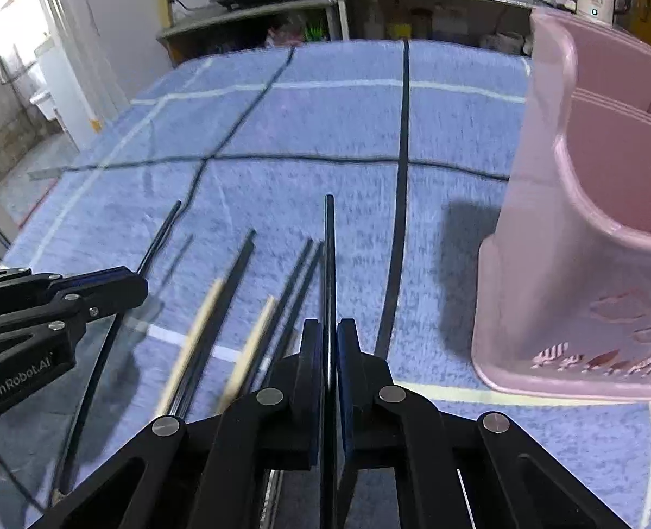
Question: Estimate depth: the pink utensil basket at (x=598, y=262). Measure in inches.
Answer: 2.5

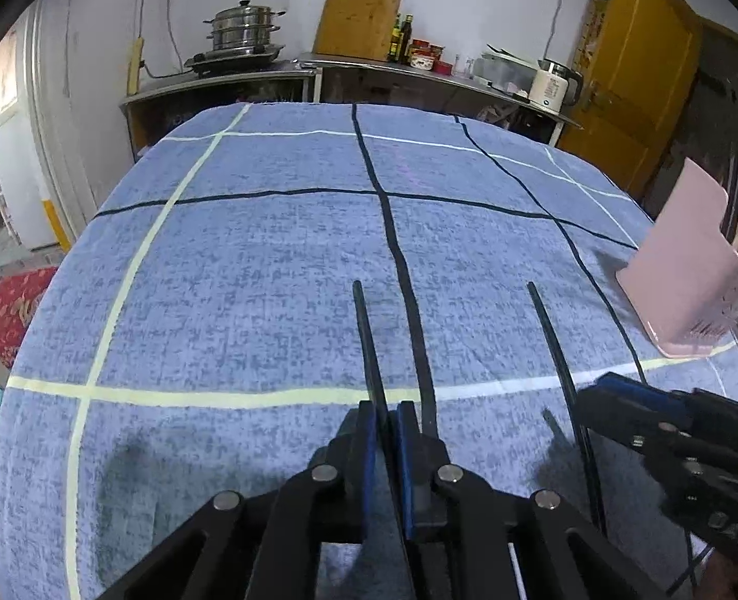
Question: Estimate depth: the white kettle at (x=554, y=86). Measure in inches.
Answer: 35.6

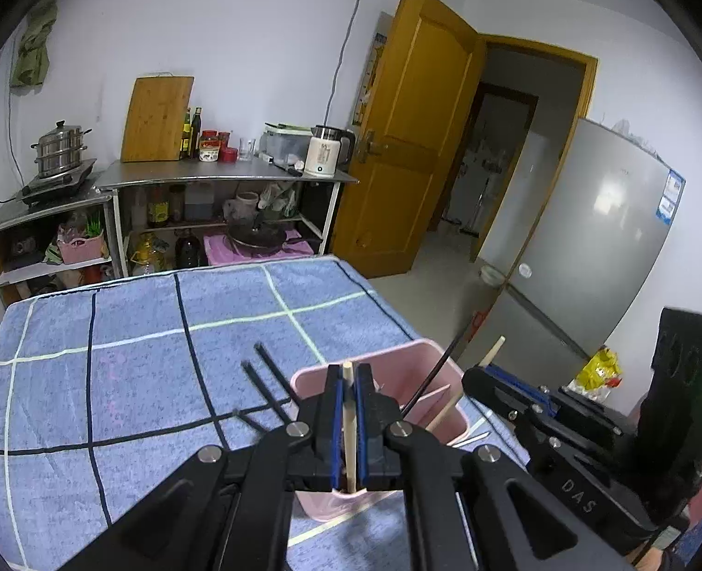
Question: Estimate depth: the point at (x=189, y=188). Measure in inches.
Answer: 47.0

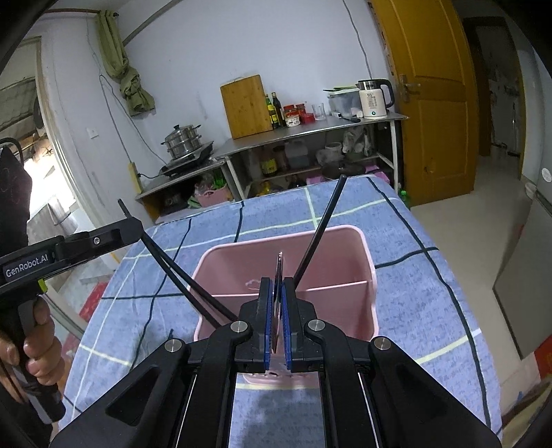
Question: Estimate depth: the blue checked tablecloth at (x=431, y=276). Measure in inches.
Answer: 9.1

